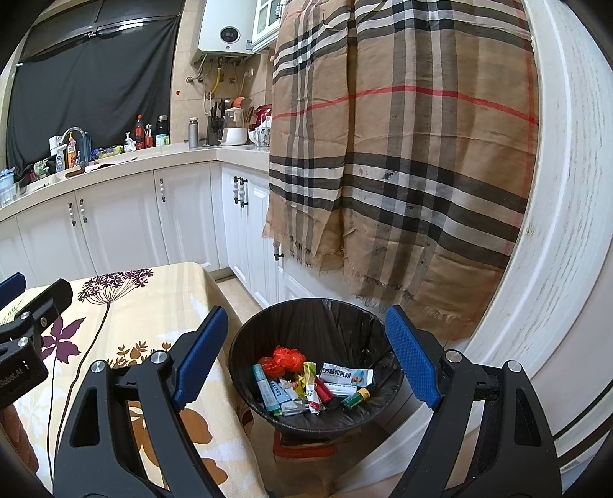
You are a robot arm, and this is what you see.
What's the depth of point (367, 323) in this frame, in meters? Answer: 0.418 meters
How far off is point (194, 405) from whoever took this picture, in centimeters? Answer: 17.4 centimeters
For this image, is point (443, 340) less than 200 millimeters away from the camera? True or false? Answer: False
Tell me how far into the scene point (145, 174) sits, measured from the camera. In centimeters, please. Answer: 87.6 centimeters
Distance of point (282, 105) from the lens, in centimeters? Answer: 49.5 centimeters
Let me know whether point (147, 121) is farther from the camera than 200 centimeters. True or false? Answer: False
